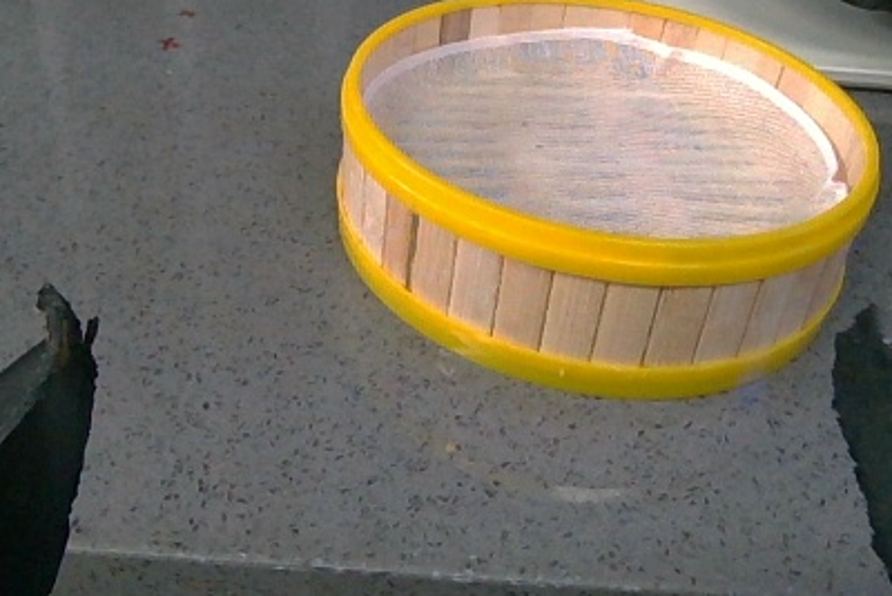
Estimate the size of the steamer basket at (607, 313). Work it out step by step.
True size ≈ 18.3 cm
Edge pixels: (344, 144), (847, 244)
Size in the image = √((847 - 344)² + (244 - 144)²) = 513 px
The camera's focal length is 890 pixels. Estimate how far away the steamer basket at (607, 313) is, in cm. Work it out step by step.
Distance = focal length × true size / size in the image = 890 × 18.3 / 513 = 31.7 cm
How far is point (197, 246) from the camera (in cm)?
37.7
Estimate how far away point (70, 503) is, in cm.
9.3
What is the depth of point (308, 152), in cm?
44.4
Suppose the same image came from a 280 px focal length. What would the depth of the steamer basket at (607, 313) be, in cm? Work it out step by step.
Distance = focal length × true size / size in the image = 280 × 18.3 / 513 = 10.0 cm
